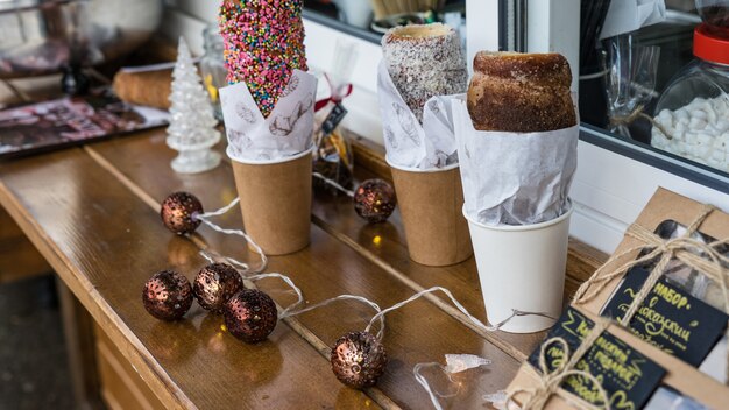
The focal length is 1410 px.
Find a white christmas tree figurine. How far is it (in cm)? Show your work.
Pixel: (191, 118)
Endpoints: (181, 37), (197, 171)
Apparent span = √((197 - 181)² + (171 - 37)²) = 135 px
Physical span ≈ 14.5 cm
Distance from the camera = focal length × physical span / apparent span = 1410 × 14.5 / 135 = 151.4 cm
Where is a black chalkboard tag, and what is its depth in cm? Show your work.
Pixel: (669, 317)
Endpoints: (616, 291), (716, 341)
Apparent span = √((716 - 616)² + (341 - 291)²) = 112 px
Physical span ≈ 7.8 cm
Distance from the camera = focal length × physical span / apparent span = 1410 × 7.8 / 112 = 98.2 cm
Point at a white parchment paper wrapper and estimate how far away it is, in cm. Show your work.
Pixel: (514, 171)
Endpoints: (458, 149), (568, 191)
Apparent span = √((568 - 458)² + (191 - 149)²) = 118 px
Physical span ≈ 8.9 cm
Distance from the camera = focal length × physical span / apparent span = 1410 × 8.9 / 118 = 106.3 cm
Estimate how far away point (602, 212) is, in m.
1.23
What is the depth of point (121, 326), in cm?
118.0
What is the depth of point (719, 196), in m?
1.12
